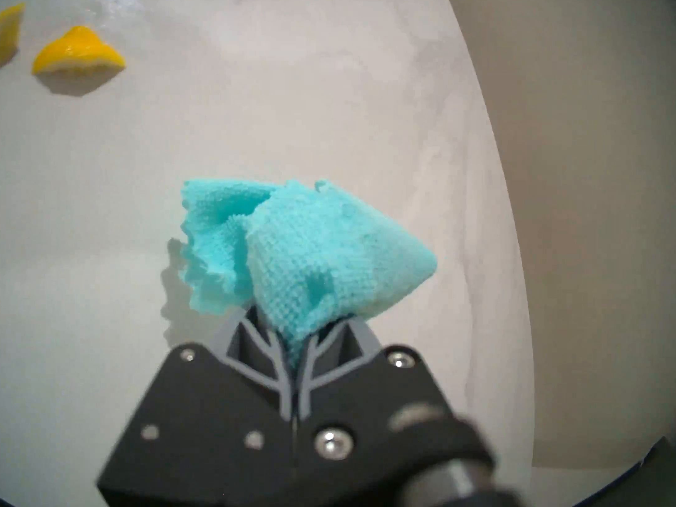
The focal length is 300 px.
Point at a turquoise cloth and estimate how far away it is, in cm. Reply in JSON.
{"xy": [294, 251], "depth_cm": 8.8}
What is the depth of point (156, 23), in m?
0.16
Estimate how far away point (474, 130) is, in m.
0.51
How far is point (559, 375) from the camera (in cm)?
62.8
